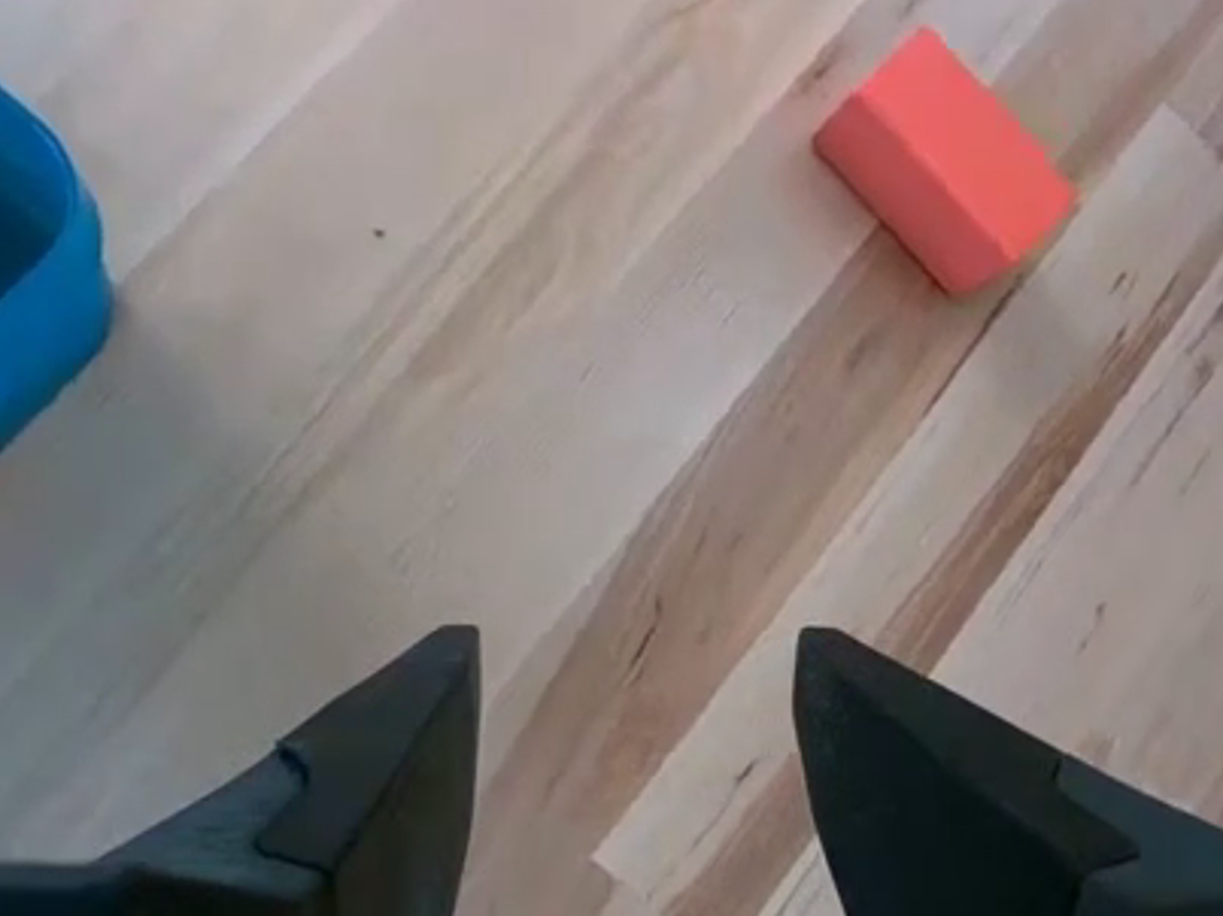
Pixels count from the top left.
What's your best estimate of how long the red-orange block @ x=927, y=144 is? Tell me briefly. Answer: 0.06 meters, roughly.
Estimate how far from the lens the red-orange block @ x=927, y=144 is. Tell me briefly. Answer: Roughly 0.25 meters.
